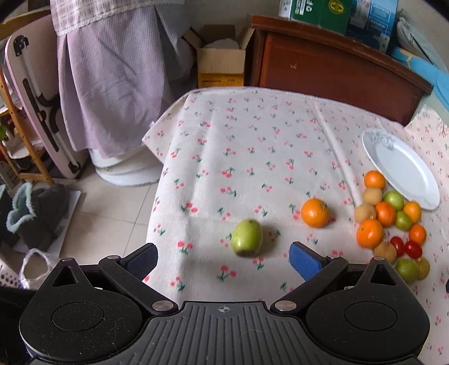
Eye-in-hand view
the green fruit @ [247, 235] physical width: 27 mm
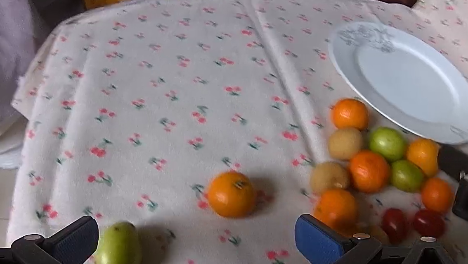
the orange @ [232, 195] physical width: 30 mm
